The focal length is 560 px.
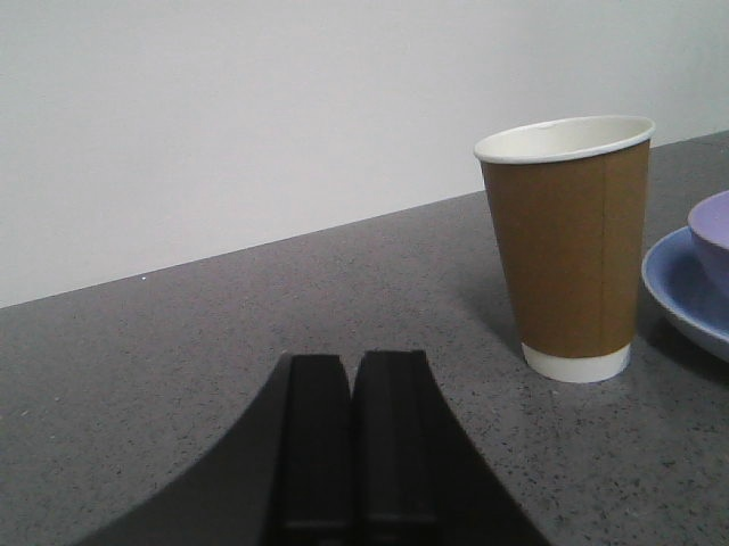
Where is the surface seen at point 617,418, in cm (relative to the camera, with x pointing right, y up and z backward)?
(13.1, -8.2, -27.9)

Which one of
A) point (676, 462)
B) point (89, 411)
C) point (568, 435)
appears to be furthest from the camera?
point (89, 411)

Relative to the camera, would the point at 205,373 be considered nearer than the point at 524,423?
No

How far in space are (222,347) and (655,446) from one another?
0.979ft

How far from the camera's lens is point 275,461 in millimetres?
79

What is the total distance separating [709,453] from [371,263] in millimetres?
336

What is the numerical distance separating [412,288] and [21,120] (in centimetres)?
44.7

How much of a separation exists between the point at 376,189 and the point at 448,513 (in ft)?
2.040

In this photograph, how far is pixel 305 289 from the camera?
51.4cm

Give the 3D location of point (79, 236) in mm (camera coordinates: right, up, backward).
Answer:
(-307, 17, -637)

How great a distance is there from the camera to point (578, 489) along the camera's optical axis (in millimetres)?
243

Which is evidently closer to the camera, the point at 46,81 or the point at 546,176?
the point at 546,176

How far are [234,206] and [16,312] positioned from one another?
0.260 metres

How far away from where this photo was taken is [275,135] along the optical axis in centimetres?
64.3

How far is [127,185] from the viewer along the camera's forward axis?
630mm

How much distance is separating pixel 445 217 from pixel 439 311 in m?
0.227

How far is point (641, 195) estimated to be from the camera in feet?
0.890

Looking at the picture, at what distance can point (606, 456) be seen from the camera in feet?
0.845

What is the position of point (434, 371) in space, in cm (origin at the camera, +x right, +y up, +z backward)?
(5.1, -7.5, -34.8)

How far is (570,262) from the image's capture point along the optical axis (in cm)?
27.8

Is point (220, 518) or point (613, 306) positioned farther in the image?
point (613, 306)

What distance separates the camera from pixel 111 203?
2.074 feet

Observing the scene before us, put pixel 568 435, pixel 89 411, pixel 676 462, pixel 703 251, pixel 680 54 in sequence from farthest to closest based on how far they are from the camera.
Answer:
1. pixel 680 54
2. pixel 89 411
3. pixel 703 251
4. pixel 568 435
5. pixel 676 462
